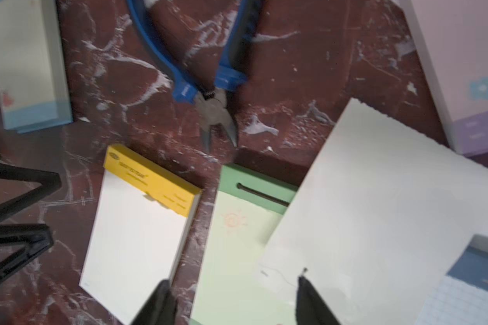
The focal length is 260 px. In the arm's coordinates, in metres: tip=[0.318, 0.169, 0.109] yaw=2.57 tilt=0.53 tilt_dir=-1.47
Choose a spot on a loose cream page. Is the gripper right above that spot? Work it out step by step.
Loose cream page: pixel (382, 221)
Where the gripper would land: (279, 216)
Error right in the picture ≈ 0.062 m
Error up in the picture ≈ 0.005 m
Picture right, in the arm's axes = (cos(yaw), sin(yaw)) = (cos(2.57), sin(2.57)) = (-0.841, 0.541)
Picture up, in the arm's axes = (-sin(yaw), cos(yaw)) = (-0.541, -0.841)
Move = error right · picture right + error up · picture up = 0.062 · (-0.841, 0.541) + 0.005 · (-0.541, -0.841) = (-0.055, 0.029) m
Target = tip + move = (0.318, 0.169) + (-0.055, 0.029) = (0.263, 0.198) m
Distance to move = √((-0.055)² + 0.029²) = 0.062 m
Lined up (within 0.02 m)? 0.062 ≥ 0.02, so no
